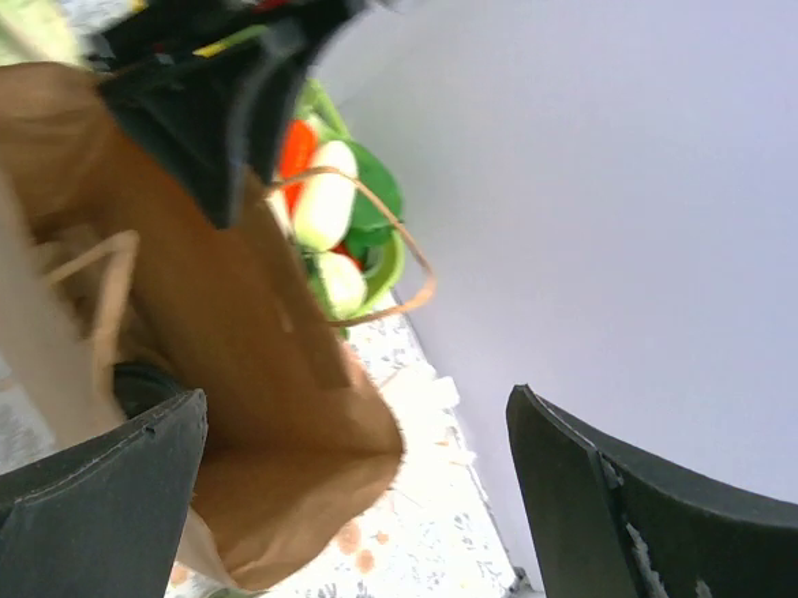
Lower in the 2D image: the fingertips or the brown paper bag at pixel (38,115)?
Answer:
the fingertips
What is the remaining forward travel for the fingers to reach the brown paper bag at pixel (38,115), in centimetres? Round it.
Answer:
16 cm
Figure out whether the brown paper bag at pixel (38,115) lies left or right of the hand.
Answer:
left
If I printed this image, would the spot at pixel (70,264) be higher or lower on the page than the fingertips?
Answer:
higher
